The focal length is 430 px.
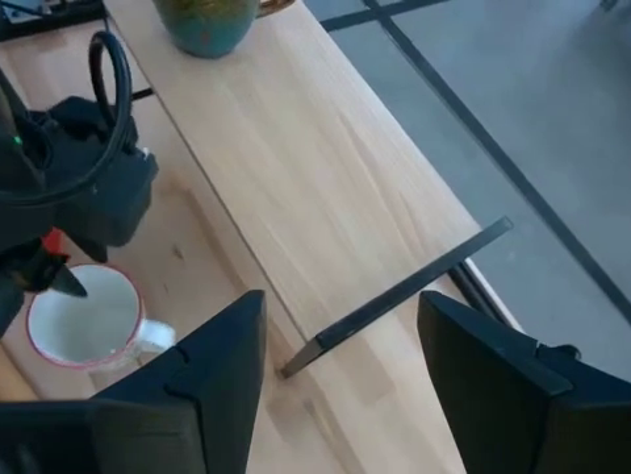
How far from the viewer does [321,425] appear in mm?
436

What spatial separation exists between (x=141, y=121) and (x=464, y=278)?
0.44m

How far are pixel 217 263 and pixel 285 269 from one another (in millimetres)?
163

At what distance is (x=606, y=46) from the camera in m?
2.30

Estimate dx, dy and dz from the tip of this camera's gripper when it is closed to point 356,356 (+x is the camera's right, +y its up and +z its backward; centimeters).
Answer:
(3.5, -11.3, -36.3)

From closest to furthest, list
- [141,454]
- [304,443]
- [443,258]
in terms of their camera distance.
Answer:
[141,454]
[443,258]
[304,443]

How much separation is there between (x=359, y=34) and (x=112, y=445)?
2.11 metres

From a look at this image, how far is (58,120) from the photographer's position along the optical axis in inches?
8.93

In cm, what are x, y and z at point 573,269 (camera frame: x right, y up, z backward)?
(100.7, -12.6, -165.4)

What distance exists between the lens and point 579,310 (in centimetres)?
158.3

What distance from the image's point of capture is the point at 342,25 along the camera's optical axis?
1.91 meters

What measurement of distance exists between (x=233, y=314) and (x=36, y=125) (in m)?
0.20

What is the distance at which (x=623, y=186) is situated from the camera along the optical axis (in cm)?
190.0

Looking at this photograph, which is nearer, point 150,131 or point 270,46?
point 270,46

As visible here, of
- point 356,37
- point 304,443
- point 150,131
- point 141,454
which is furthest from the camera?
point 356,37

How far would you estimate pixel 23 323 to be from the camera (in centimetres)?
41.0

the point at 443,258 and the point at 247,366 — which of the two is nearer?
the point at 247,366

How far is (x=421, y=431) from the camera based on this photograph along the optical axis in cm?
45.5

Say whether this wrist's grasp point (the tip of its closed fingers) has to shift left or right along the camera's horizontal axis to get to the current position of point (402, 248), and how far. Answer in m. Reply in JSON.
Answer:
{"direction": "right", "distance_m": 0.064}

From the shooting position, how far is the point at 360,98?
430 millimetres

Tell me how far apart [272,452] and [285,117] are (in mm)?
323

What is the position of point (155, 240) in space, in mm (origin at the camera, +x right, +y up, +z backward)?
(-177, -4, -473)

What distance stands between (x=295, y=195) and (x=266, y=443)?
24.6 cm

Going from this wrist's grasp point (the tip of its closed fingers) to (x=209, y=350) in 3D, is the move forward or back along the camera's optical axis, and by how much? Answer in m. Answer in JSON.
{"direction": "back", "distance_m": 0.039}

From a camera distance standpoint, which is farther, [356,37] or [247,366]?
[356,37]

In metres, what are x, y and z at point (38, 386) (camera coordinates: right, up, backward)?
(-0.257, -0.139, -0.393)

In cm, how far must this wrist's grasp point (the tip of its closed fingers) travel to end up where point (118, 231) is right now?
19.0
